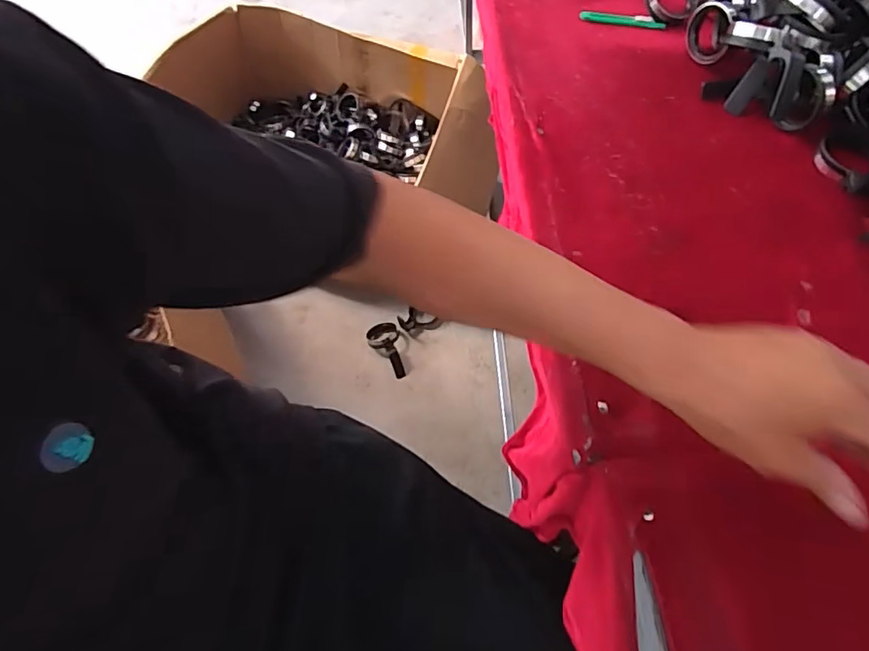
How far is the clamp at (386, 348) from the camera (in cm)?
120.8
